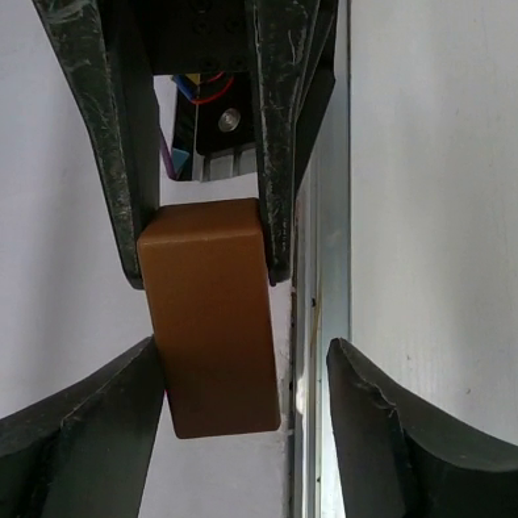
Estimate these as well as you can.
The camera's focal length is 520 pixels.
the brown block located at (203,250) lateral position vs fingertips: 9 millimetres left
